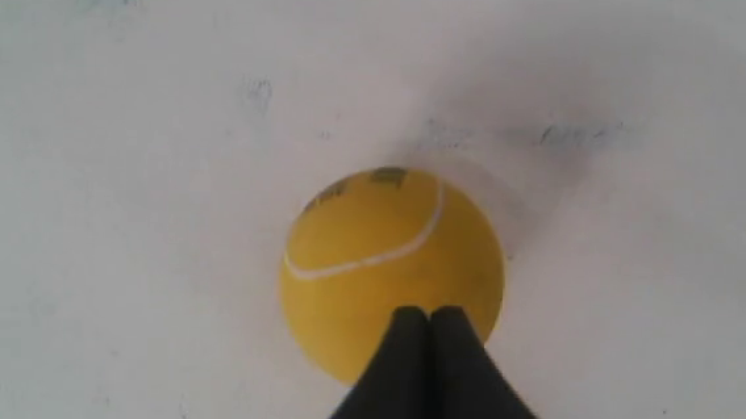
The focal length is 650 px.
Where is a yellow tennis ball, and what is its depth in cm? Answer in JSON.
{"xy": [390, 238], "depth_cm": 15.0}
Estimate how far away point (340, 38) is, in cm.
22.6
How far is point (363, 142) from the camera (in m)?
0.214
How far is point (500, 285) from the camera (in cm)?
16.8
